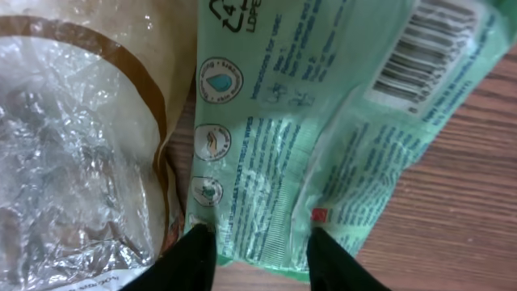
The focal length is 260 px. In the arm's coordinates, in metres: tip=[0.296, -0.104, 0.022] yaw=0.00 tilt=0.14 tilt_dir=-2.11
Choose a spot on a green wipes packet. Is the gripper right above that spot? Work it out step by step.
Green wipes packet: pixel (338, 79)
Going straight down, the gripper lands at: (257, 231)
Gap right in the image ~ 0.021 m
Gap up in the image ~ 0.057 m
Image right, in the arm's axes = (cos(yaw), sin(yaw)) = (cos(0.00), sin(0.00)) = (1.000, 0.000)
Image up, in the arm's axes = (-sin(yaw), cos(yaw)) = (0.000, 1.000)
Move = gap right * image right + gap up * image up = 0.021 * (1.000, 0.000) + 0.057 * (0.000, 1.000) = (0.021, 0.057) m
New position = tip + move = (0.296, -0.104) + (0.021, 0.057) = (0.317, -0.047) m
Distance to move = sqrt(0.021**2 + 0.057**2) = 0.061 m
Lined up (within 0.02 m)? 0.061 >= 0.02, so no
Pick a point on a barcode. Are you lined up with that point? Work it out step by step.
Barcode: pixel (440, 28)
Going straight down, the gripper lands at: (257, 231)
Gap right in the image ~ 0.043 m
Gap up in the image ~ 0.070 m
Image right, in the arm's axes = (cos(yaw), sin(yaw)) = (cos(0.00), sin(0.00)) = (1.000, 0.000)
Image up, in the arm's axes = (-sin(yaw), cos(yaw)) = (0.000, 1.000)
Move = gap right * image right + gap up * image up = 0.043 * (1.000, 0.000) + 0.070 * (0.000, 1.000) = (0.043, 0.070) m
New position = tip + move = (0.296, -0.104) + (0.043, 0.070) = (0.339, -0.034) m
Distance to move = sqrt(0.043**2 + 0.070**2) = 0.082 m
Lined up (within 0.02 m)? 0.082 >= 0.02, so no
